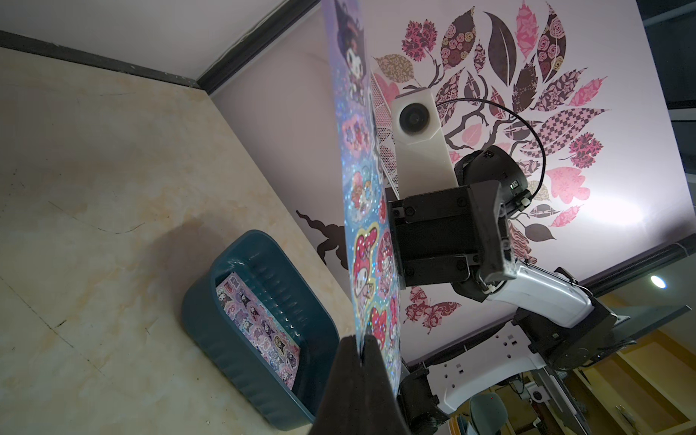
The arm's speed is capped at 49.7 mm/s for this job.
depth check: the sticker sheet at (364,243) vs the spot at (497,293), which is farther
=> The spot at (497,293)
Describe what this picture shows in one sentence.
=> A gripper holds a colorful, glittery sticker sheet near a teal bin with another sheet inside, with a robot arm and a wall decorated with pink leaves and flowers in view.
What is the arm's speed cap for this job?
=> 49.7 mm/s
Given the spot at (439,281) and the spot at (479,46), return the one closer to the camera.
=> The spot at (439,281)
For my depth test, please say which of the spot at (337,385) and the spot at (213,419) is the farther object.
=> The spot at (213,419)
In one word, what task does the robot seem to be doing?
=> Sorting
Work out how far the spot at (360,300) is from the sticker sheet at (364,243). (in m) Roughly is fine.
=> 0.02 m
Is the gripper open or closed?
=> The gripper is closed on a thin, colorful sheet.
